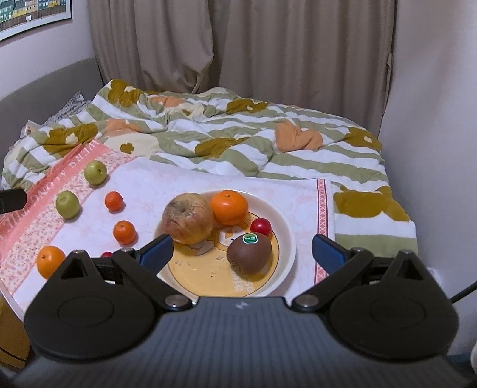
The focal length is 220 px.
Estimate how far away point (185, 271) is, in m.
0.285
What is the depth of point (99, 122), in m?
0.995
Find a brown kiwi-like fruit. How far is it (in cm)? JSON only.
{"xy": [249, 252], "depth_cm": 26.7}
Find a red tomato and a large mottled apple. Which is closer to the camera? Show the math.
Red tomato: pixel (261, 225), depth: about 31.9 cm
Large mottled apple: pixel (187, 217), depth: about 28.1 cm
Comparison: 28.1 < 31.9
Closer to the camera: large mottled apple
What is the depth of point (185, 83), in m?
1.425
